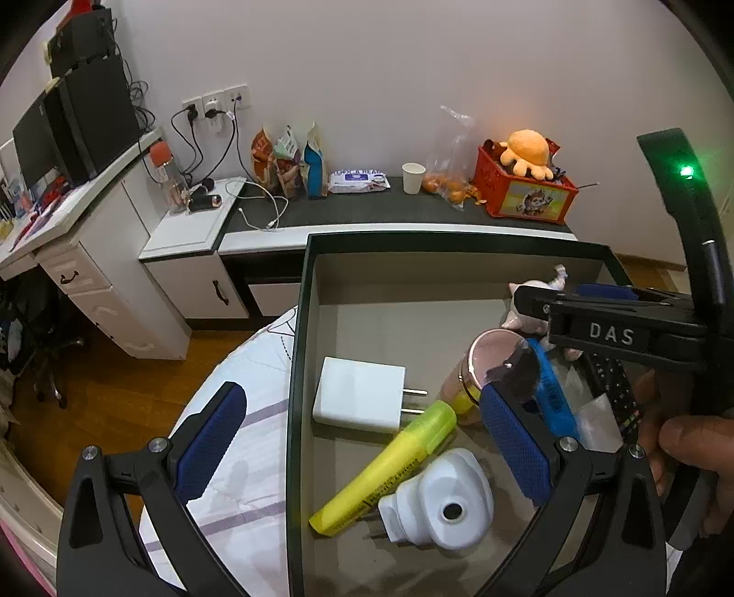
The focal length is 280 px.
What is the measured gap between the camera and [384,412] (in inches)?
5.84

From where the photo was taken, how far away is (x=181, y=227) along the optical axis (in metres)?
0.748

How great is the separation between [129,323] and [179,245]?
1.117 feet

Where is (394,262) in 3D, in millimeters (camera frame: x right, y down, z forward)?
(25, -30, 207)

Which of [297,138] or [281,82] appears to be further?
[297,138]

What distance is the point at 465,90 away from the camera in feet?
2.181

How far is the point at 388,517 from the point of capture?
11.2cm

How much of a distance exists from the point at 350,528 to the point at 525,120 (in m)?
1.130

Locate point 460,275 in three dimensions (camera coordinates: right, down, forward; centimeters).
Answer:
(8.1, -2.1, 21.6)

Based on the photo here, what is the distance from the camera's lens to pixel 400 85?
2.202 ft

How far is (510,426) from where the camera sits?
7.7cm

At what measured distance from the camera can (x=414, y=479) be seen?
116 mm

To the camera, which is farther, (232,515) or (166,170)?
(166,170)

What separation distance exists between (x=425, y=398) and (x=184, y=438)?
14.6cm

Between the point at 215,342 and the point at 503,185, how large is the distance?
1.176 meters

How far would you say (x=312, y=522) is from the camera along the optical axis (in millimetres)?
113

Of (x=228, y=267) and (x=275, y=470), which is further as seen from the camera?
(x=228, y=267)
